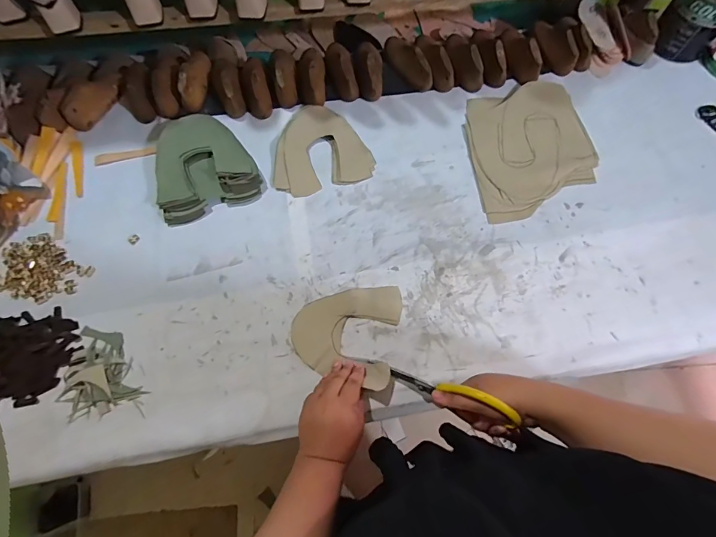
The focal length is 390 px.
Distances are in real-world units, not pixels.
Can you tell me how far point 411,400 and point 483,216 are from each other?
0.330 meters

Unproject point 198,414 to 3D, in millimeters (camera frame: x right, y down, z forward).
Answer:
(-227, 208, 555)

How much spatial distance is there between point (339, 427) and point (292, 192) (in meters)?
0.395

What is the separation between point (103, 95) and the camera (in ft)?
2.375

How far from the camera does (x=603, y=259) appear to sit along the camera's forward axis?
64.1 cm

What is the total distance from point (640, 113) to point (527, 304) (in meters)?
0.446

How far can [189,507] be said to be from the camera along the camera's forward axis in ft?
3.974

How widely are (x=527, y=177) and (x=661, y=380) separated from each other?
112.3 cm

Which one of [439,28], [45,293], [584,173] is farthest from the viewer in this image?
[439,28]

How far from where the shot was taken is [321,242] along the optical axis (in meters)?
0.651

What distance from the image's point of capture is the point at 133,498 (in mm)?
1207

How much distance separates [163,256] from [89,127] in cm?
30.6

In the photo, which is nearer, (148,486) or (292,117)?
(292,117)

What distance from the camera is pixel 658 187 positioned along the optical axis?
68.0cm

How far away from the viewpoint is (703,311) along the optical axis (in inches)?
23.67

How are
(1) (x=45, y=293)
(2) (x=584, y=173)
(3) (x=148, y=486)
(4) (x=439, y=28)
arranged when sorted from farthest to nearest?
1. (3) (x=148, y=486)
2. (4) (x=439, y=28)
3. (2) (x=584, y=173)
4. (1) (x=45, y=293)

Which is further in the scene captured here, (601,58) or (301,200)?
(601,58)

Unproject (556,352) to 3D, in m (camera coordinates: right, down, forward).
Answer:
(0.295, 0.125, 0.579)

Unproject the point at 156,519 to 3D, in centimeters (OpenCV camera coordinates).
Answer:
(-62.3, 77.7, 120.7)

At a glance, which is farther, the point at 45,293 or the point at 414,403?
the point at 45,293

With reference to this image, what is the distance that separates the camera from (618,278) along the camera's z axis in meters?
0.627

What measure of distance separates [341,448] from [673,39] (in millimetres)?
954

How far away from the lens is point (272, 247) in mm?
648
